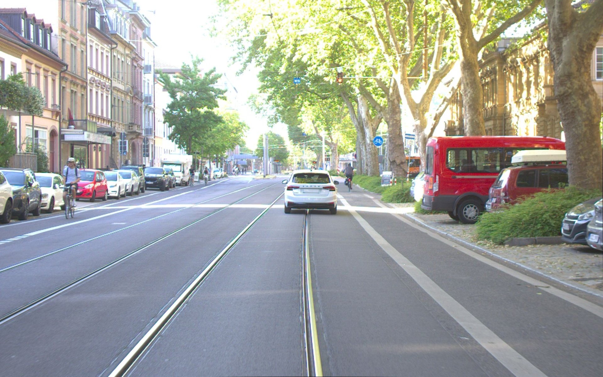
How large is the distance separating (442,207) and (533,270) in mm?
12803

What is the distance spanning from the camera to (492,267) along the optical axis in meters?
17.9

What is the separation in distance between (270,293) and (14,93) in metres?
43.0

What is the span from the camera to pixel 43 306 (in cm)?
1212

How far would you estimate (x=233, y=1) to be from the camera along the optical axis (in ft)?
223

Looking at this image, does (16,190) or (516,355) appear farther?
(16,190)

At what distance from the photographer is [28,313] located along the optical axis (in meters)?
11.5

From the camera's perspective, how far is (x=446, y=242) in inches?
924

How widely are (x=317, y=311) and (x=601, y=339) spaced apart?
2977mm

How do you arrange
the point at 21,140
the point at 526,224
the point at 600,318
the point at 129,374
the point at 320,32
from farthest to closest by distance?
the point at 320,32 → the point at 21,140 → the point at 526,224 → the point at 600,318 → the point at 129,374

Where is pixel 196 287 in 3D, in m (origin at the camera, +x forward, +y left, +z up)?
(13.63, 1.30, -1.29)

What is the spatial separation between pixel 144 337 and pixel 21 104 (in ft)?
149

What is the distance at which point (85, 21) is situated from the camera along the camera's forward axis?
7863cm

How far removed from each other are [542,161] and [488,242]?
3862 millimetres

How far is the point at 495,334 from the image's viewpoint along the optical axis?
10.3 meters

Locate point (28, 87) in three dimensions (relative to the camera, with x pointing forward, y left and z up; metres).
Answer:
(53.74, 13.54, 4.82)

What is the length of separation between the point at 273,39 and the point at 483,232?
4304 cm

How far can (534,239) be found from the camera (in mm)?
21672

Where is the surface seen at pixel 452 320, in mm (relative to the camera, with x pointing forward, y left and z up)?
(11042, -1570, -1383)

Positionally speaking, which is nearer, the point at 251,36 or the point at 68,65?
the point at 251,36

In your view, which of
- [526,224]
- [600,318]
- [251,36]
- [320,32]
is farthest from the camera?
[251,36]

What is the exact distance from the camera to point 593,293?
14.3m

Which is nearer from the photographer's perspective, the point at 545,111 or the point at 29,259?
the point at 29,259
